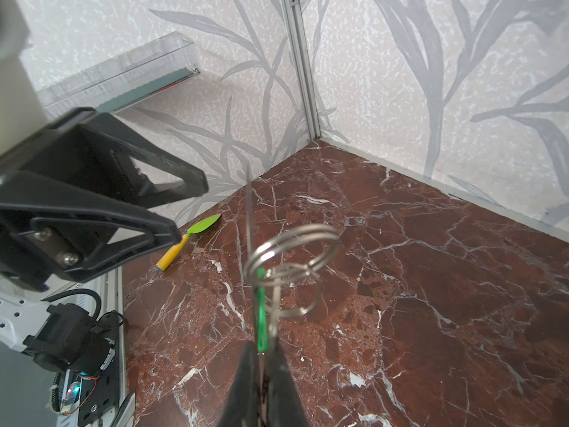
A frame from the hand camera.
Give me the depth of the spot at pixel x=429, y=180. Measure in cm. About 58.0 centimeters.
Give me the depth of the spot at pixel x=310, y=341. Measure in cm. About 39.0 centimeters.
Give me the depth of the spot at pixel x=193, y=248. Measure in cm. About 61.0 centimeters.
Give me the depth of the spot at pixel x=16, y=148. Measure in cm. About 11.6 centimeters.
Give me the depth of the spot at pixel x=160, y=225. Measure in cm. About 11.2 centimeters.
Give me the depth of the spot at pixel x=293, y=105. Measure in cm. About 79.1 centimeters.
